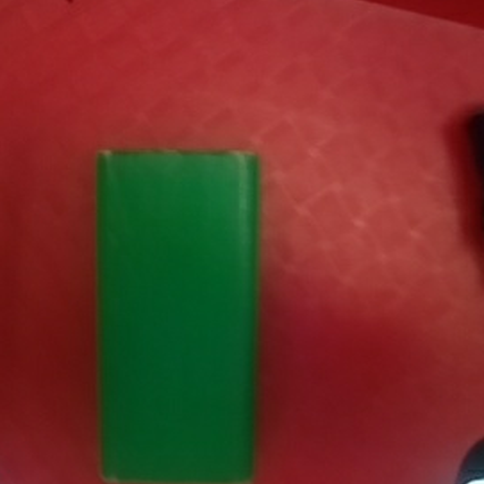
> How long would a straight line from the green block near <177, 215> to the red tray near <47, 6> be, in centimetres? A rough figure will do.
About 6 centimetres
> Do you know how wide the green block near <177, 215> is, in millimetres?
About 35 millimetres
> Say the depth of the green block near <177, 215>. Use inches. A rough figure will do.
About 5 inches
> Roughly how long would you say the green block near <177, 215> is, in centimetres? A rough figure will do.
About 7 centimetres
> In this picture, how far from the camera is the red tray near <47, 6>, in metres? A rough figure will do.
About 0.14 metres
